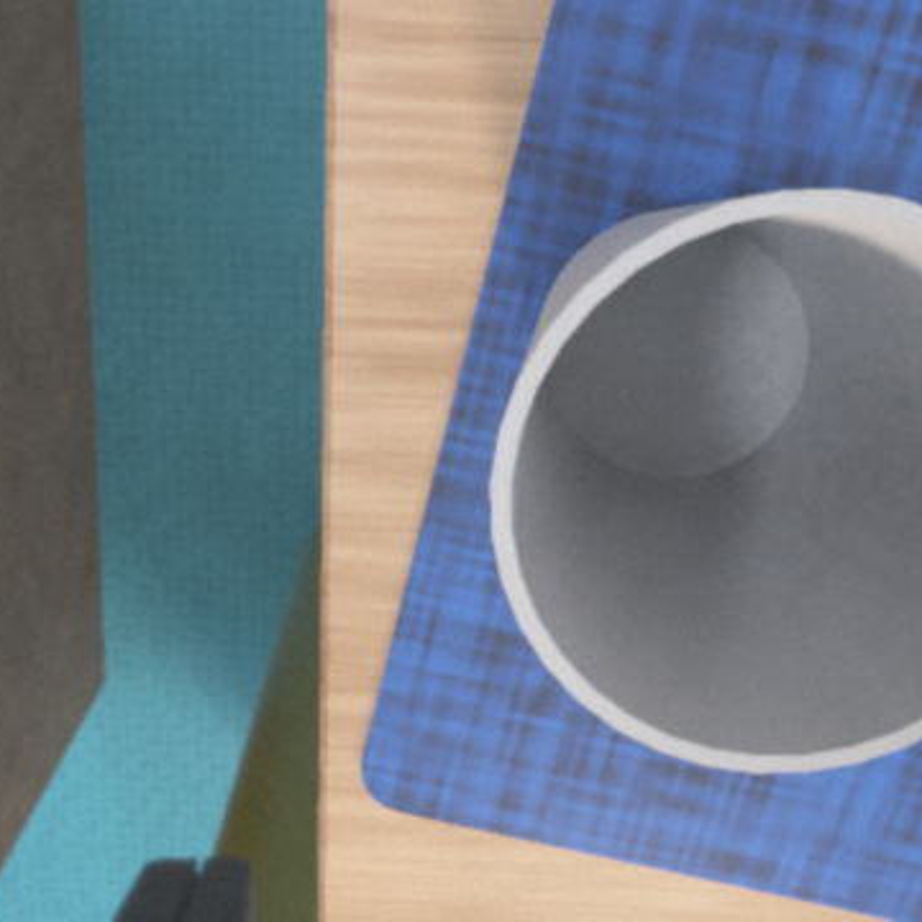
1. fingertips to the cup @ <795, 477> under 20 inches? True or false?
True.
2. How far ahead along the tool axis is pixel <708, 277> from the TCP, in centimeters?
18.6 centimeters.
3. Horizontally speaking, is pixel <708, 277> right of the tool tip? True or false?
True.
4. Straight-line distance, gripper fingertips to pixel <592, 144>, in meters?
0.205 meters.
